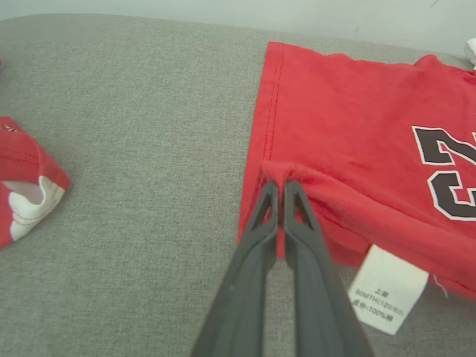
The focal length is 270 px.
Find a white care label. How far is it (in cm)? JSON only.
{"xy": [384, 291], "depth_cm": 10.8}
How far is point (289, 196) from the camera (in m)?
0.09
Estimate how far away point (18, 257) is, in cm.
14.8
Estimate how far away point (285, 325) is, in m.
0.14
